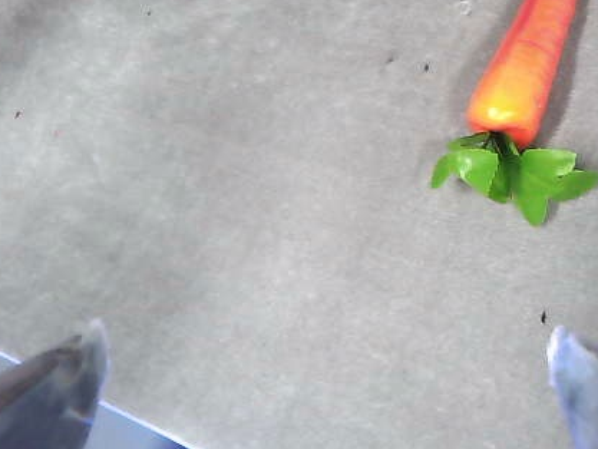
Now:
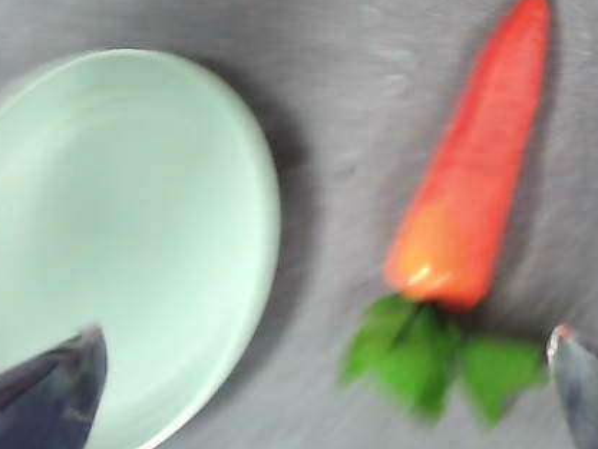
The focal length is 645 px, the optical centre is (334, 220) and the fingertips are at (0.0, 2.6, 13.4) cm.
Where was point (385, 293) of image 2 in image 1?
[460, 137]
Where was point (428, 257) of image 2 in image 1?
[496, 103]
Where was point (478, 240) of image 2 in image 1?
[533, 93]
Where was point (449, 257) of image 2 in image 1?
[512, 102]
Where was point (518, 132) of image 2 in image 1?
[560, 30]
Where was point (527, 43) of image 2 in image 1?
out of view
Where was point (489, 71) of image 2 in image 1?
out of view
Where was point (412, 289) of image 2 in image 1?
[484, 123]
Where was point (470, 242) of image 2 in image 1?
[527, 93]
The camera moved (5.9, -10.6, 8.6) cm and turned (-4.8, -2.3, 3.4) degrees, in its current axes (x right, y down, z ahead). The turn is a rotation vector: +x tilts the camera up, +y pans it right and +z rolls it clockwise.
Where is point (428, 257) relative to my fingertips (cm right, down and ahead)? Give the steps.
Same point in image 1: (496, 103)
Lens distortion: small
With the camera's turn undone = (496, 103) rotated by (4.8, 2.3, -3.4) degrees = (518, 34)
Parallax in y = 34 - 257 = -223 px
Pixels from centre = 34 - 220 = -186 px
Depth = (focal length * move down - pixels from centre * move ahead) / parallax = (645 * (-10.6) - (-186) * 8.6) / (-223) = (-6837 - (-1599.6)) / (-223) = -5237.4 / (-223) = 23.5 cm
Right of the camera = (x - centre x) * depth / focal length = (428 - 334) * 23.5 / 645 = 3.4 cm
Down from the camera = (y - centre y) * depth / focal length = (257 - 220) * 23.5 / 645 = 1.3 cm
From the fingertips = (right, down, depth) - fingertips = (3.4, 1.3, 23.5) - (0.0, 2.6, 13.4) = (3.4, -1.3, 10.1) cm
If I closed now, would that point be between the fingertips? no
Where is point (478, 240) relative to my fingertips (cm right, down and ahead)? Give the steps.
Same point in image 1: (533, 93)
Lens distortion: small
With the camera's turn undone = (533, 93) rotated by (4.8, 2.3, -3.4) degrees = (556, 21)
Parallax in y = 21 - 240 = -219 px
Pixels from centre = 21 - 220 = -199 px
Depth = (focal length * move down - pixels from centre * move ahead) / parallax = (645 * (-10.6) - (-199) * 8.6) / (-219) = (-6837 - (-1711.4)) / (-219) = -5125.6 / (-219) = 23.4 cm
Right of the camera = (x - centre x) * depth / focal length = (478 - 334) * 23.4 / 645 = 5.2 cm
Down from the camera = (y - centre y) * depth / focal length = (240 - 220) * 23.4 / 645 = 0.7 cm
From the fingertips = (right, down, depth) - fingertips = (5.2, 0.7, 23.4) - (0.0, 2.6, 13.4) = (5.2, -1.9, 10.0) cm
If I closed now, would that point be between the fingertips? no
